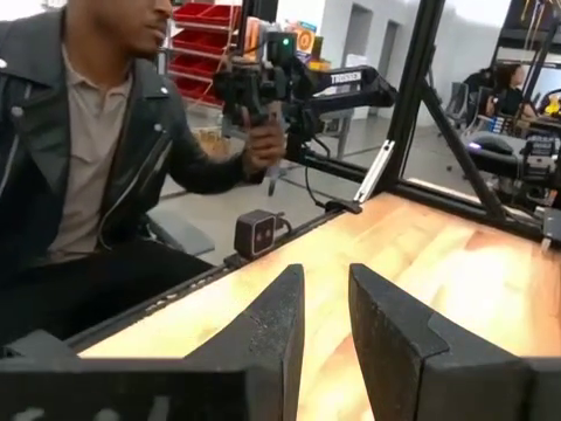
Nearer to camera: the spot at pixel x=469, y=306, or the spot at pixel x=195, y=62?
A. the spot at pixel x=195, y=62
B. the spot at pixel x=469, y=306
Answer:
B
What's the depth to the spot at pixel x=478, y=46?
A. 6959 mm
B. 4061 mm
Answer:
B
Is the spot at pixel x=532, y=144 at a shallower depth than the spot at pixel x=358, y=321?
A. No
B. Yes
Answer:
A
How far does the spot at pixel x=478, y=18 lie from the point of view of this shot?
A. 8086 mm
B. 3994 mm
C. 33149 mm
D. 16372 mm
Answer:
B
